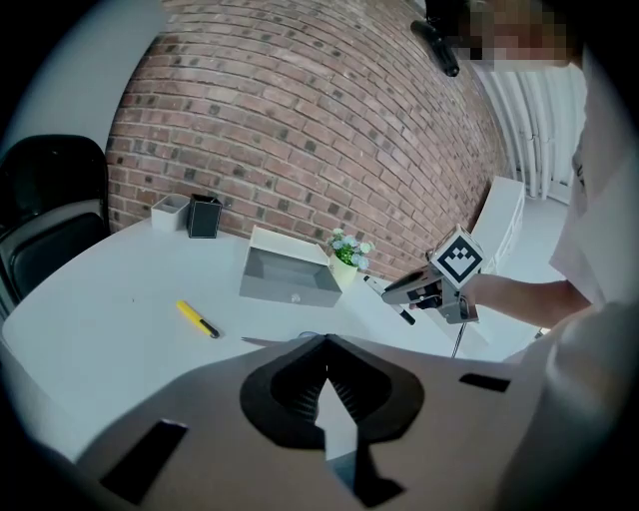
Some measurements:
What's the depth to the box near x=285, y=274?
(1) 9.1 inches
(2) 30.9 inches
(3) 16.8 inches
3
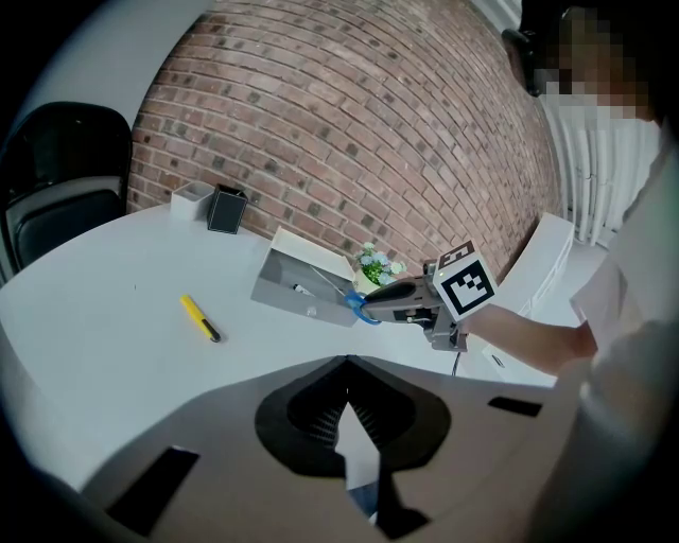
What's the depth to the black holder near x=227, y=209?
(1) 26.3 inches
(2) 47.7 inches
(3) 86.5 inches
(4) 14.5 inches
4
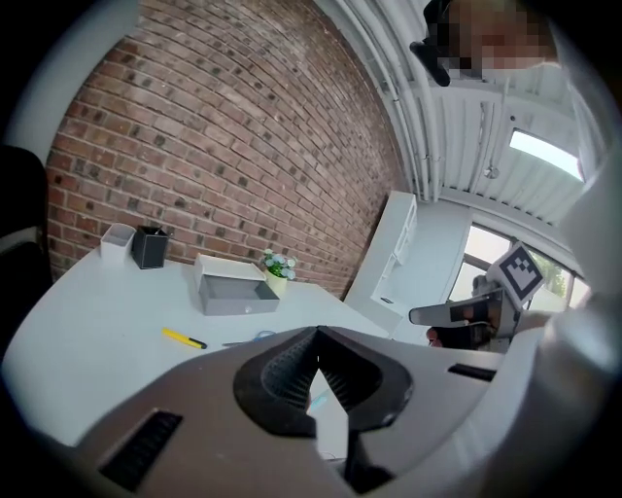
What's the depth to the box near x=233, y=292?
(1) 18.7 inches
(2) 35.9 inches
1
